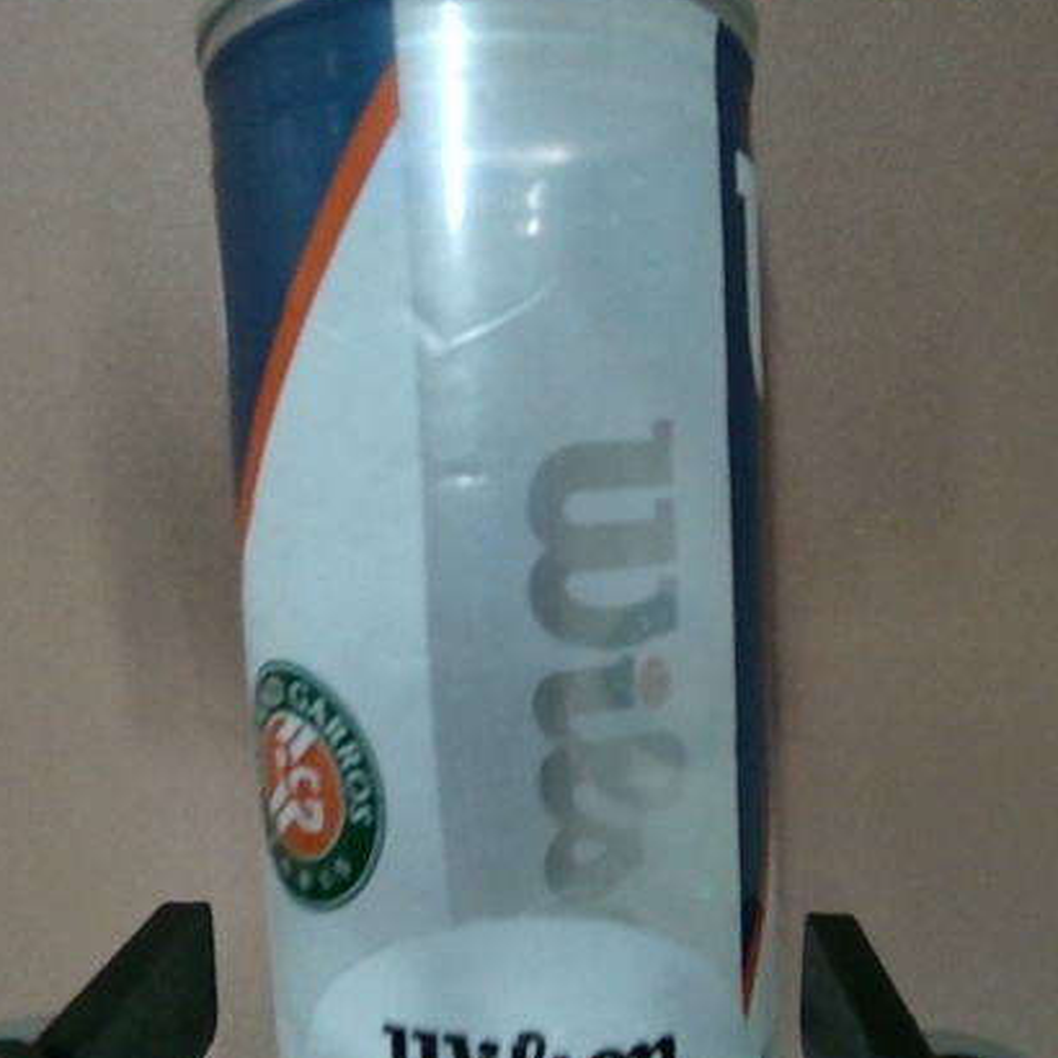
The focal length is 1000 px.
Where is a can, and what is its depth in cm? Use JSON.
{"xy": [489, 169], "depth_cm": 10.7}
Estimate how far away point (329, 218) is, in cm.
11.0
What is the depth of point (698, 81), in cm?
11.6
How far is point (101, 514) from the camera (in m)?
0.183
